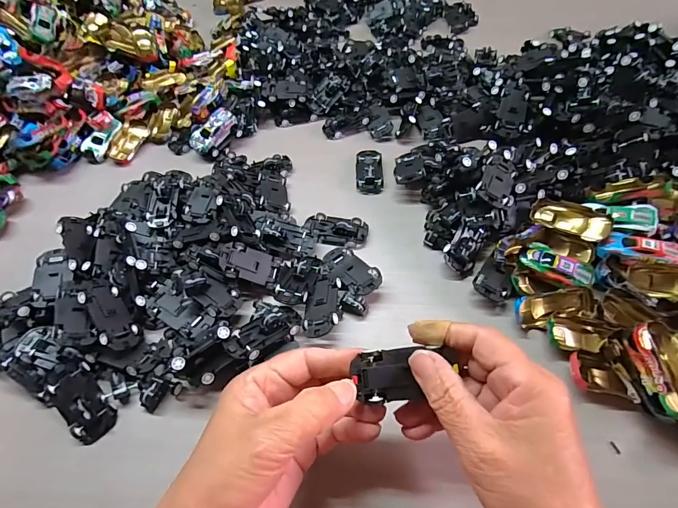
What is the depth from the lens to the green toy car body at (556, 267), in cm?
33.4
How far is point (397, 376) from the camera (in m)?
0.225
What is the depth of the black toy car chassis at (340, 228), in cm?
38.3
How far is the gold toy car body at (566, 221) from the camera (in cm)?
35.0
